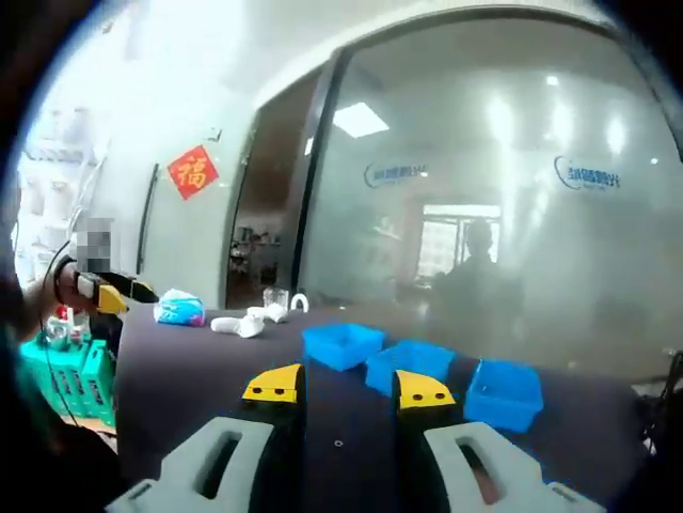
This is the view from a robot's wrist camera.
* **viewer distance to the point at (437,78) (inches):** 24.1
* **viewer distance to the point at (165,197) (inches):** 45.7
* **viewer distance to the point at (360,421) (inches):** 9.7
* **viewer distance to the point at (320,383) (inches):** 13.5
